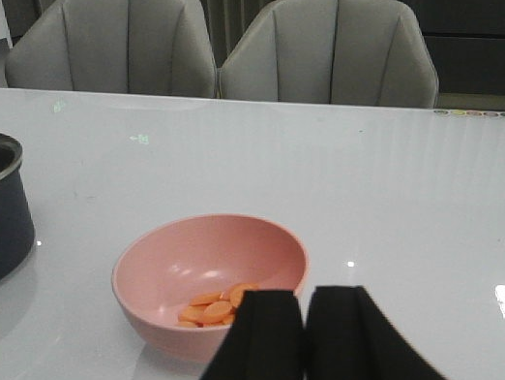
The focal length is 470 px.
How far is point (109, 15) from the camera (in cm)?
108.8
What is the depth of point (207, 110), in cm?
80.1
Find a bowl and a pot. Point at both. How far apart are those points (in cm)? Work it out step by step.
Bowl: at (193, 256), depth ~ 38.8 cm
Pot: at (11, 234), depth ~ 39.4 cm
Offset in the image plane ~ 15.2 cm
Depth offset = 39.4 - 38.8 = 0.6 cm
Straight-line distance = sqrt(offset in the image plane**2 + depth offset**2) = sqrt(15.2**2 + 0.6**2) = 15.2 cm
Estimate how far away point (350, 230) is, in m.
0.472
